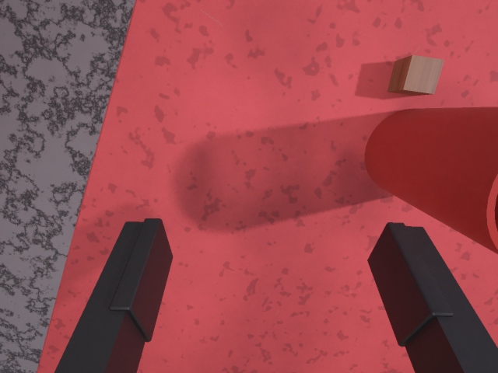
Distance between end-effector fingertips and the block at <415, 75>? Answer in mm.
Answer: 147 mm
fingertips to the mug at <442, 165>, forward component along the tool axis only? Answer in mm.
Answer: 31 mm
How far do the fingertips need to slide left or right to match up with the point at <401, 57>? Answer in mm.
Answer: right: 95 mm
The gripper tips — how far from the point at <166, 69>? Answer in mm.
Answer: 147 mm
